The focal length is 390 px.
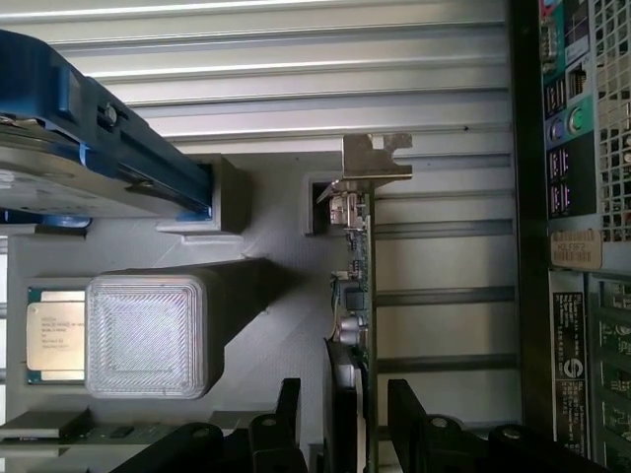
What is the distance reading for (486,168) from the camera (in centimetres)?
23.0

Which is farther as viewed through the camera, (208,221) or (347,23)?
(347,23)

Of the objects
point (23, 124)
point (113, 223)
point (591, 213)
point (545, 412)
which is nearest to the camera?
point (23, 124)

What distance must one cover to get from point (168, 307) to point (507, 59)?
0.23 meters

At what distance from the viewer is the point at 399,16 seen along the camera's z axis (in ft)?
0.77

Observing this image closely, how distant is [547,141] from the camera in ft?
0.67

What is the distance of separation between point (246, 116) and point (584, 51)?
17.5cm

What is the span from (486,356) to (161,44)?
27.3 centimetres

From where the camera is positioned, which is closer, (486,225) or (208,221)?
(208,221)

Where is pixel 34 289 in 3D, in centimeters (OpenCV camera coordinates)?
(-16.0, 2.7, 21.8)

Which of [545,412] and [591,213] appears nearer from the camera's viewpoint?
[591,213]

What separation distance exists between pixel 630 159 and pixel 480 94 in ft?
0.33

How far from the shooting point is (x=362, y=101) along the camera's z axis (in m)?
0.23

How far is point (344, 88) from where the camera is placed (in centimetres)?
23.4

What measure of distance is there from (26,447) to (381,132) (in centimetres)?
26.0

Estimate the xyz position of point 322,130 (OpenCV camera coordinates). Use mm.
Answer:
(5, -67, 234)

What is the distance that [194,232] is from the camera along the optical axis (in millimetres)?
197

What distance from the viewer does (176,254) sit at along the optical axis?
0.747 ft

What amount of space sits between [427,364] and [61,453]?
0.21 metres

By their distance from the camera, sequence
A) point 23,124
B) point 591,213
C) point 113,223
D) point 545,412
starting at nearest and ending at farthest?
point 23,124 < point 591,213 < point 545,412 < point 113,223

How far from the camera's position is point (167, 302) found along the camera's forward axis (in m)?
0.09

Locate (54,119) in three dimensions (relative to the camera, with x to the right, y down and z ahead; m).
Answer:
(-0.054, -0.025, 0.080)

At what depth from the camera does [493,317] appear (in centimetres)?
22.8
